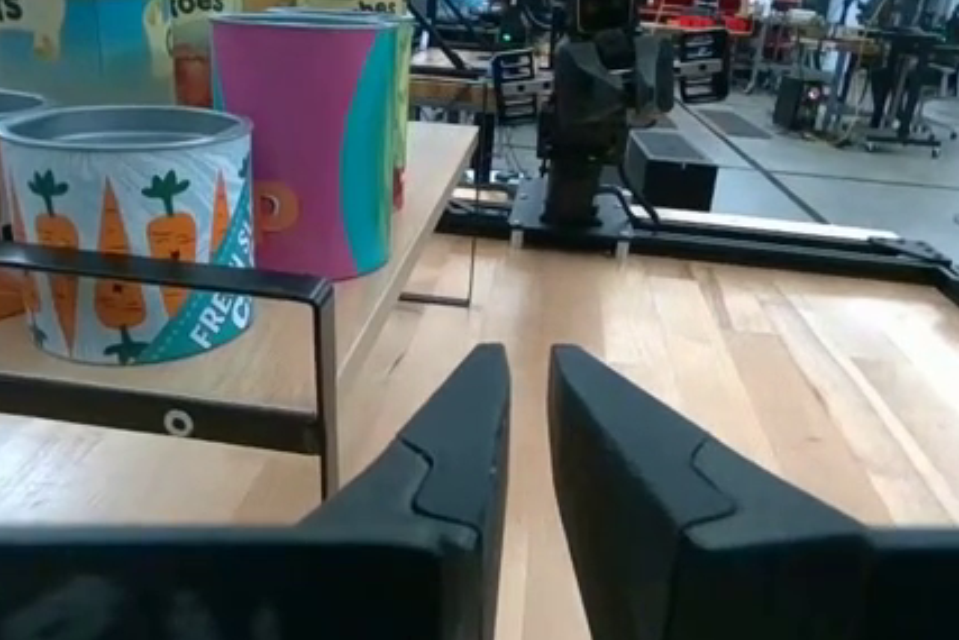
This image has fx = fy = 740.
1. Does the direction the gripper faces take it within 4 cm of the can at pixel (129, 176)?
no
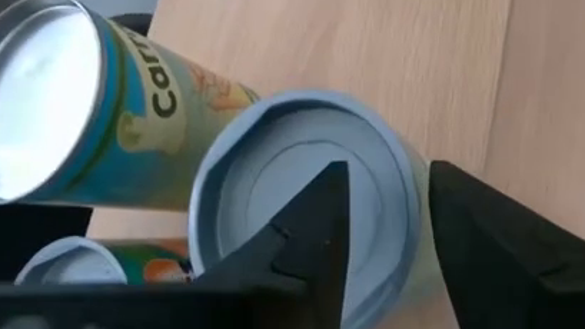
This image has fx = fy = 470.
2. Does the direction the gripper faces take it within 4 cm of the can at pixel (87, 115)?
no
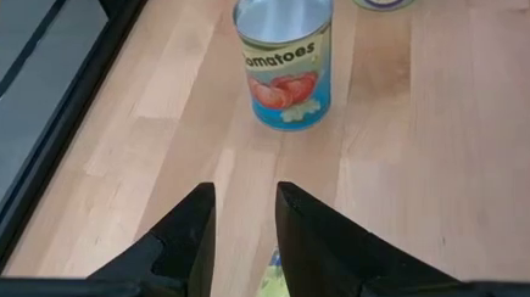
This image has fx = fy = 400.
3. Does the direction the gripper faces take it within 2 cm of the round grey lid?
no
